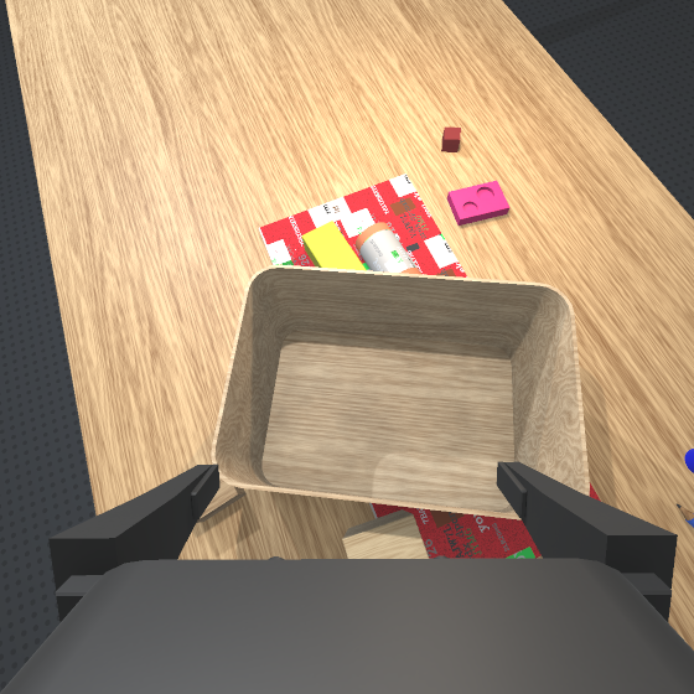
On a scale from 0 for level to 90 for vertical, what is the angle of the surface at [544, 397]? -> 90°
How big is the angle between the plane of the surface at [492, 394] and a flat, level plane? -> 0°
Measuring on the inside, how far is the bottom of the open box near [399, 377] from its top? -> 7 inches
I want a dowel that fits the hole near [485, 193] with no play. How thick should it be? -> 1 inch
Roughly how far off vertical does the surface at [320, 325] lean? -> 1°
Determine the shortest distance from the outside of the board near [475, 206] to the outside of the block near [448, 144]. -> 4 inches
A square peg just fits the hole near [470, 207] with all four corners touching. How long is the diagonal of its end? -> 1 inch
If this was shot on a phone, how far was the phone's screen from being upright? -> 70°
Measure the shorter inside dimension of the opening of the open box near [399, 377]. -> 9 inches
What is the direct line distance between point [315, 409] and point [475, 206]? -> 17 inches
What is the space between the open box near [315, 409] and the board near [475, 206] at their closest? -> 8 inches
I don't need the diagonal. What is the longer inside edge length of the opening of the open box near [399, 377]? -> 13 inches
